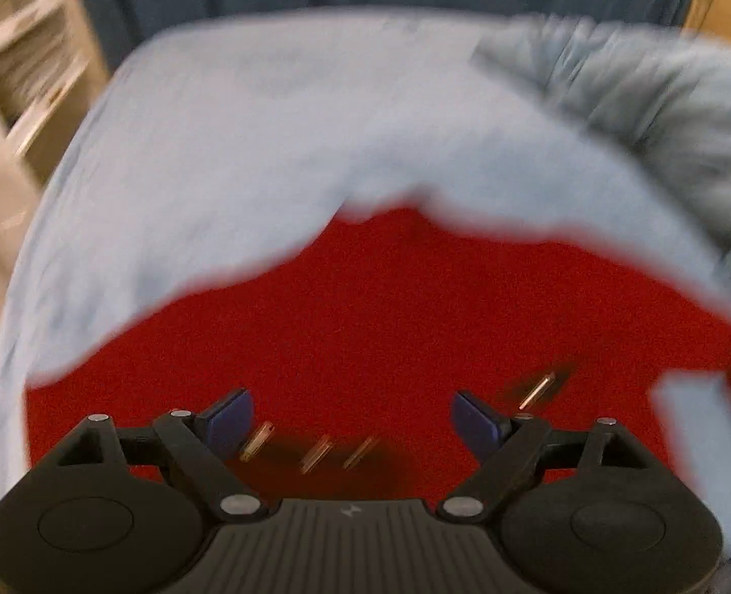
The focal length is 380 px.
Distance from point [437, 59] to point [469, 24]? Report lengths in centimetres.
Answer: 31.2
What's the range from the camera to point [134, 268]? Report lengths in centimetres.
Answer: 34.5
Tell me which of point [440, 327] and point [469, 24] is more distant from the lens.
Answer: point [469, 24]
Order point [437, 59] and point [223, 326] by distance to the camera: which is closest?
Answer: point [223, 326]
Please give distance of point [223, 326] from point [134, 268]. Report lengths in centimetres.
Answer: 13.9
How much distance separates the camera from point [455, 362]? Report lengths in centimetres.
Answer: 28.3
